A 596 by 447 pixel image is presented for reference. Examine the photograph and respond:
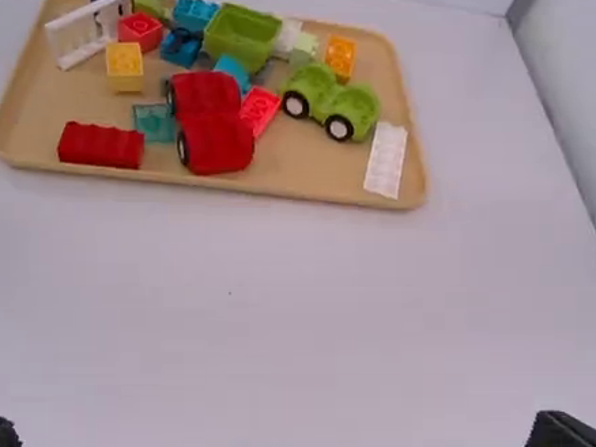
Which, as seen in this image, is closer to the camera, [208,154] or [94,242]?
[94,242]

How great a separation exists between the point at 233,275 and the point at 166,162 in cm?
12.2

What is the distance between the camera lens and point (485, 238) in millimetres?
487

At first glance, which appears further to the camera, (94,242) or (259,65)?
(259,65)

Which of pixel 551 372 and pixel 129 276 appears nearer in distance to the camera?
pixel 129 276

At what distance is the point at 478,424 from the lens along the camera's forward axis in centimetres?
37.2

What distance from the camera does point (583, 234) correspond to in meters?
0.519

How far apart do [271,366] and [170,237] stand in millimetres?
128

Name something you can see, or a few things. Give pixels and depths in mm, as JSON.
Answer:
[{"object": "tan rounded tray", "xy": [285, 193], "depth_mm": 458}]

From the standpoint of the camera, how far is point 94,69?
507mm

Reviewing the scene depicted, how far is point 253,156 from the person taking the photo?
480 mm

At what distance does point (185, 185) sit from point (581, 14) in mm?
512

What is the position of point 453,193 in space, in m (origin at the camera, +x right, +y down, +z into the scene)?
(0.147, -0.028, 0.514)

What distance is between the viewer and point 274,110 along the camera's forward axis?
50.6 cm

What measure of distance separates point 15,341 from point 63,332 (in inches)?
1.17

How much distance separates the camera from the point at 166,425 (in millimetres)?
323

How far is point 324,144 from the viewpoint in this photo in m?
0.511

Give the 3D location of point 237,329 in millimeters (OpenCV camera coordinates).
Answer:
(-43, 76, 375)
